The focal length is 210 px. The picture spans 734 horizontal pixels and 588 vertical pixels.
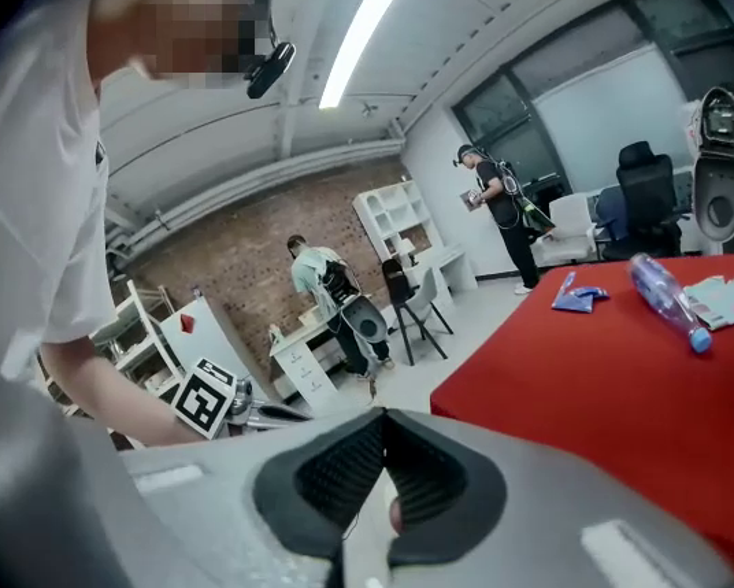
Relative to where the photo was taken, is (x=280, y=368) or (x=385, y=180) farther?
(x=385, y=180)

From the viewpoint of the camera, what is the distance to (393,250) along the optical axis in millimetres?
2977

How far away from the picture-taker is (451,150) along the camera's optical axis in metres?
2.45

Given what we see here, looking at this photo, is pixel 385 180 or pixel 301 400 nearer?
pixel 301 400

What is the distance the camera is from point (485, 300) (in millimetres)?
2340

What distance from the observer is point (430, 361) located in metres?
1.80

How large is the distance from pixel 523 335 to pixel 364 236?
8.997 ft

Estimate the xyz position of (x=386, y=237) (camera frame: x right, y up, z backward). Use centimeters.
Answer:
(26.0, 75.4, -271.3)

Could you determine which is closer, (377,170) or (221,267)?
(221,267)

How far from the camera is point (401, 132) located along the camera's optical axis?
276.9 cm

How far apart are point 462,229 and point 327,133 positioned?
238.4cm

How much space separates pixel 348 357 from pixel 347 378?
43.0cm

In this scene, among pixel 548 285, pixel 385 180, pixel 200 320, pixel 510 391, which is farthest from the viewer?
pixel 385 180

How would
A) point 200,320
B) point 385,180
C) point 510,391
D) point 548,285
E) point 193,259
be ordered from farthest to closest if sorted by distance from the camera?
point 385,180
point 193,259
point 200,320
point 548,285
point 510,391

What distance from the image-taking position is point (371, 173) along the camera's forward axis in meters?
3.03

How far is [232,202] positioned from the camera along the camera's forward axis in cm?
221.1

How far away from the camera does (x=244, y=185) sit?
6.765 ft

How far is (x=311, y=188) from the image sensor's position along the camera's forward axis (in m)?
2.67

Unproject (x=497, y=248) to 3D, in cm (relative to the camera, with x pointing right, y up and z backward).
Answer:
(184.4, 66.8, -258.9)

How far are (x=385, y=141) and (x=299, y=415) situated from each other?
3400 mm

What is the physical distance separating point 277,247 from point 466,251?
2.75 metres

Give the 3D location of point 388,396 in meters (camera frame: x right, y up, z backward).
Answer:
(0.172, -0.867, -1.610)

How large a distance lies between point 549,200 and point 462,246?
133.7 cm
